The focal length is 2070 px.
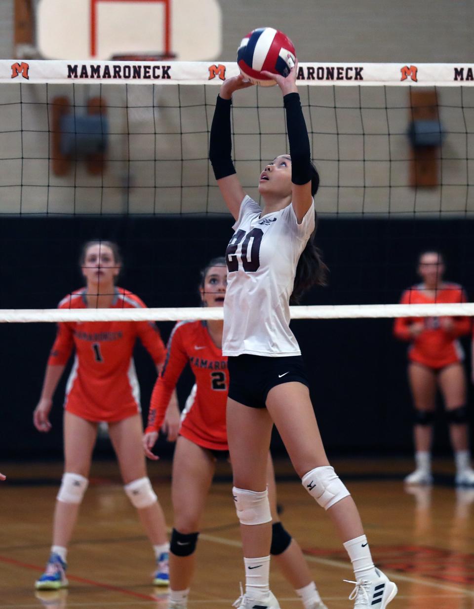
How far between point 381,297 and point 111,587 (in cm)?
1039

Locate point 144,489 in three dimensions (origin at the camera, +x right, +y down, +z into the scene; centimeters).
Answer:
(-54, 107, 1197)

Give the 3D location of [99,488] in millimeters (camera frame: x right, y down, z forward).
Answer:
(-1267, 1694, 19047)

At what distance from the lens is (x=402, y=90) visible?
73.1 ft

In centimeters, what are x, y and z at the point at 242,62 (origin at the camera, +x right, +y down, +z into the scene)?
(2, -98, 834)

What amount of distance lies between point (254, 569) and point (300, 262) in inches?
51.0

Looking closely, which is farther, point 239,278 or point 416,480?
point 416,480

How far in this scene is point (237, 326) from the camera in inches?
320

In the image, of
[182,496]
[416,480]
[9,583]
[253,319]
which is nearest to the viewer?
[253,319]

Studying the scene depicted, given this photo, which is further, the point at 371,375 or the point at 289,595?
the point at 371,375

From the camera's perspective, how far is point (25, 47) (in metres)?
21.0

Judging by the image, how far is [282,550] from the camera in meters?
9.49

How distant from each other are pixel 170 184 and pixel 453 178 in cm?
332

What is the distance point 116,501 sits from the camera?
1773 centimetres

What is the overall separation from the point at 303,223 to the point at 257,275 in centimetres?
28

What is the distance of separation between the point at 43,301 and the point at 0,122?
1.93 metres

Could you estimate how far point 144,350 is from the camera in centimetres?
2127

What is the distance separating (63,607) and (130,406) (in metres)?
2.03

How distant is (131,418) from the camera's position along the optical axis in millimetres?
12266

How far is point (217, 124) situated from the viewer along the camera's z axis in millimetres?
8828

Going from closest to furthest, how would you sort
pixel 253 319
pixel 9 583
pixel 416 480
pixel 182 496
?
pixel 253 319 → pixel 182 496 → pixel 9 583 → pixel 416 480

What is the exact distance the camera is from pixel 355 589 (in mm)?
7672

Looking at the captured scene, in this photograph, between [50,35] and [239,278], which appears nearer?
[239,278]
